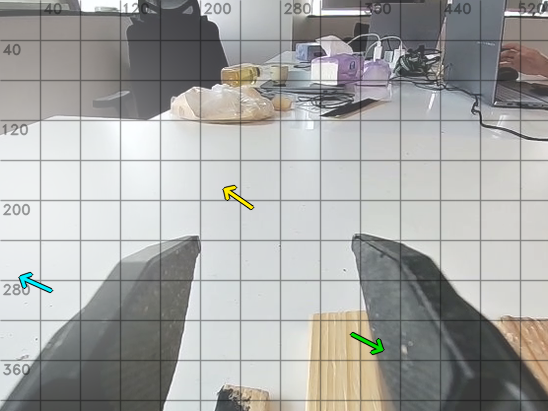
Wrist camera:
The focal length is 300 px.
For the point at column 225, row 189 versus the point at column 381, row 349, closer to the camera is the point at column 381, row 349.
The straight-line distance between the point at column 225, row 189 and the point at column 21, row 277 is 8.8 inches.
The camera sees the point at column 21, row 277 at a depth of 9.4 inches.
